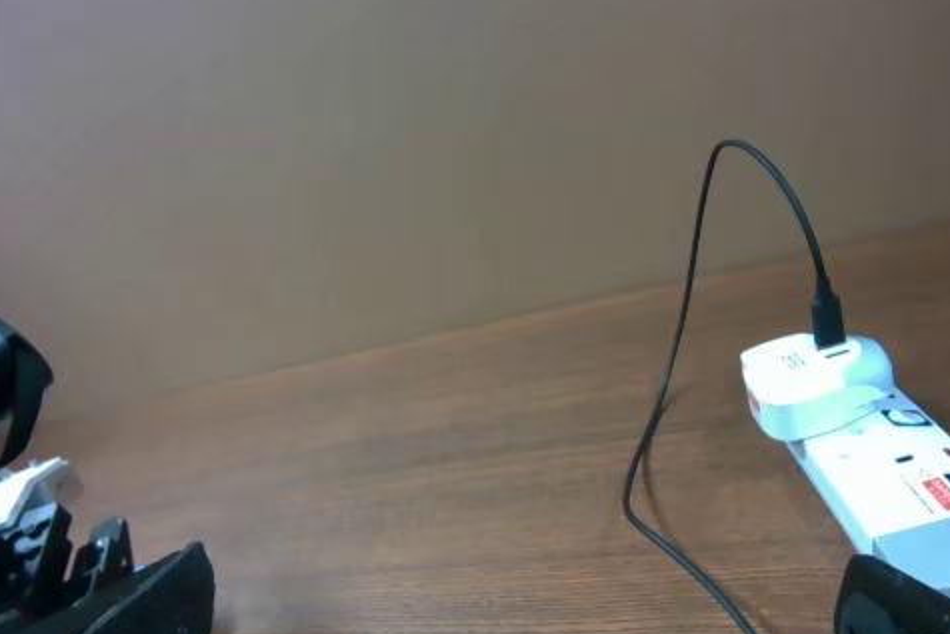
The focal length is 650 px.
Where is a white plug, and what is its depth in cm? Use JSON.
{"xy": [815, 387], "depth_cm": 31.7}
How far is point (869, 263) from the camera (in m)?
0.521
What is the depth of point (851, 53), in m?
0.497
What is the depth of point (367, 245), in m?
0.660
